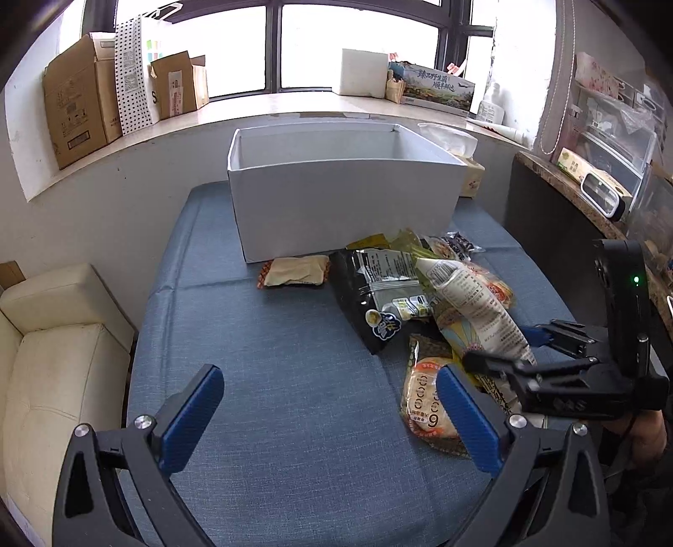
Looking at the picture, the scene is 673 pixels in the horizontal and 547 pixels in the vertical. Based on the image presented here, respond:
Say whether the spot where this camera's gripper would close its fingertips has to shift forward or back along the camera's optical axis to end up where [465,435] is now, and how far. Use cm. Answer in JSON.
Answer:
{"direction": "back", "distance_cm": 5.3}

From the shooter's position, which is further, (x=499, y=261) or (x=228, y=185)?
(x=228, y=185)

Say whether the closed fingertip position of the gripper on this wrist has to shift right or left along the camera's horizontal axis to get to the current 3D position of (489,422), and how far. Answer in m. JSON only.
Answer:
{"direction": "right", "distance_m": 0.052}

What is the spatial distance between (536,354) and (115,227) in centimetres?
83.0

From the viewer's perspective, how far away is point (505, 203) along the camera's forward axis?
666 millimetres

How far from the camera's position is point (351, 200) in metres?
0.272

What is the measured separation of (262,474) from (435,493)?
13.6 cm

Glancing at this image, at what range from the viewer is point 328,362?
223 millimetres

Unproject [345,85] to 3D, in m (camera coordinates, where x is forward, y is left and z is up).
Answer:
(0.644, -0.042, 0.673)

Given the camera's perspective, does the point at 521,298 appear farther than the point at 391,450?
Yes

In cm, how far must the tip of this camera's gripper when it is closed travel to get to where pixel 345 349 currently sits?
10.4

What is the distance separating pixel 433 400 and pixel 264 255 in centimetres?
23.8

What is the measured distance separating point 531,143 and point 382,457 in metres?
0.891

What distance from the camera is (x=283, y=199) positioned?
0.249m

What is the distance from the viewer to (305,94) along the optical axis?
68.4 cm

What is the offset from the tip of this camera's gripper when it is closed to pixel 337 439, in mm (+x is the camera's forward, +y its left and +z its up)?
(47, -4, -80)

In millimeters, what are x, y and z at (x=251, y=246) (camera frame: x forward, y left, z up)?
(283, 92, 52)

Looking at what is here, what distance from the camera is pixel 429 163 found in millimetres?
257

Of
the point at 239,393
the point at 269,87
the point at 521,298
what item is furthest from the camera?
the point at 269,87

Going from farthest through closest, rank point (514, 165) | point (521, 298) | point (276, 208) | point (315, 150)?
point (514, 165) > point (315, 150) > point (521, 298) > point (276, 208)

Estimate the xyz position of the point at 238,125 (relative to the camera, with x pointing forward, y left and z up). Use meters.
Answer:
(0.392, 0.177, 0.315)

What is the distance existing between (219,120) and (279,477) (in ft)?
1.781

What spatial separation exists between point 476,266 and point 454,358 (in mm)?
119

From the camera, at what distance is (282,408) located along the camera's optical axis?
0.192 m

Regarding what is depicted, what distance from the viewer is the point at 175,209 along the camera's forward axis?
0.479m

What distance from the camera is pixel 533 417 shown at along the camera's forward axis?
0.323 ft

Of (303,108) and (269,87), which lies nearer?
(303,108)
